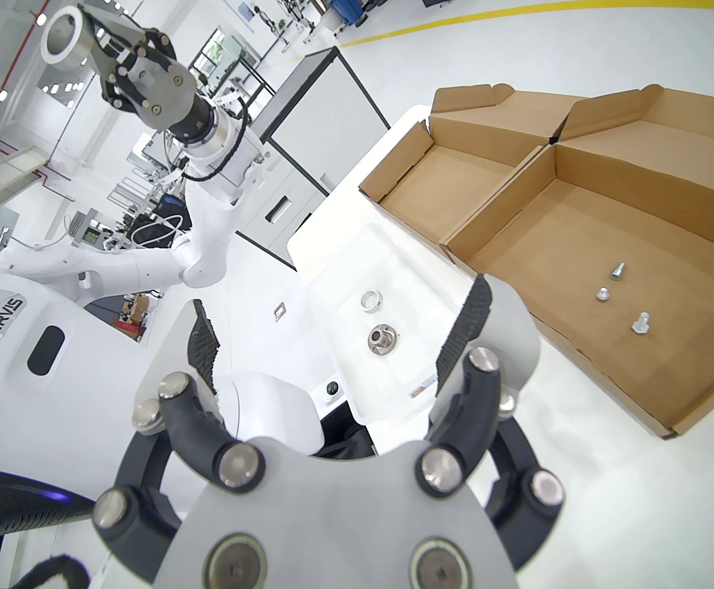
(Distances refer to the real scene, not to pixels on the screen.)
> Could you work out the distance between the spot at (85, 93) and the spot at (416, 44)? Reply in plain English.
Approximately 18.7 ft.
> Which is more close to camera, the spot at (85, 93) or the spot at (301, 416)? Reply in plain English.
It's the spot at (301, 416).
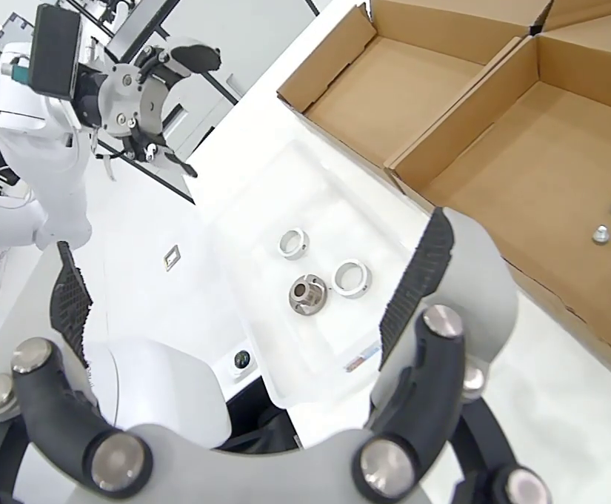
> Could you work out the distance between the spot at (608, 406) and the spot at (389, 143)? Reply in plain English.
Approximately 1.2 ft.
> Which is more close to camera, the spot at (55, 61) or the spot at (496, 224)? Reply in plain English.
It's the spot at (55, 61).
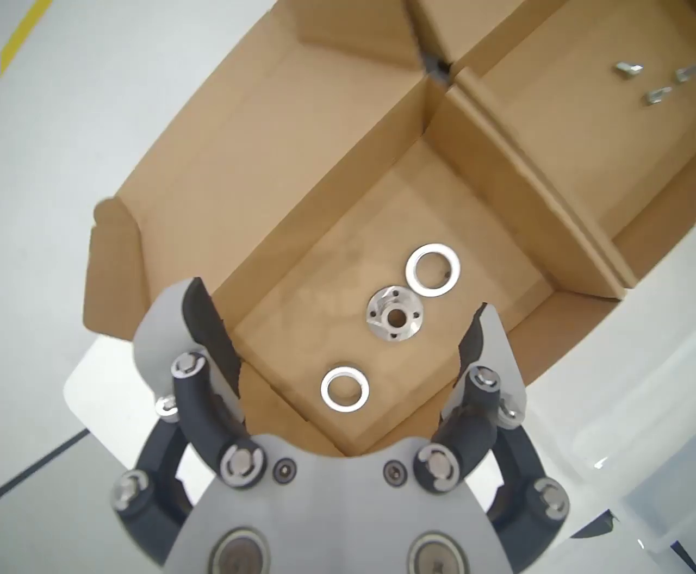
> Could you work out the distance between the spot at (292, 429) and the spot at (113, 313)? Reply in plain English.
Approximately 0.6 ft.
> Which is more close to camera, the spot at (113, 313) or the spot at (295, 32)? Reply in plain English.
It's the spot at (113, 313).
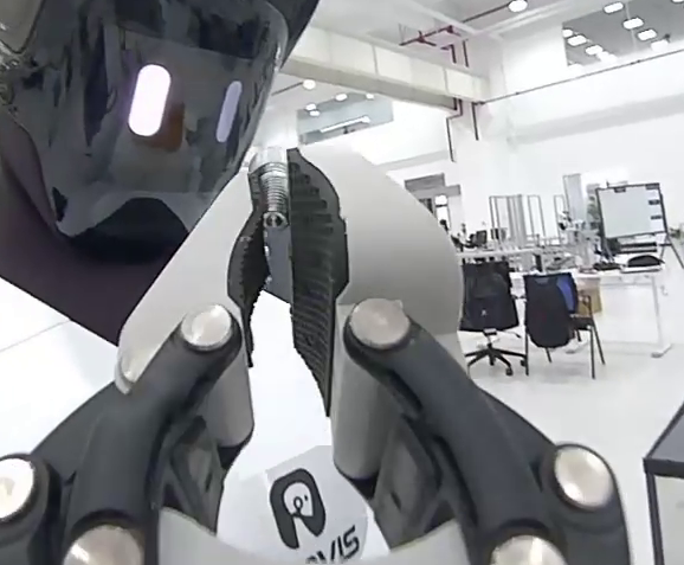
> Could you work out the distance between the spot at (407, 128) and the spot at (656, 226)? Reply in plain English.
Approximately 10.0 ft.
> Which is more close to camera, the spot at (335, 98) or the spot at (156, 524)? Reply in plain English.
It's the spot at (156, 524).
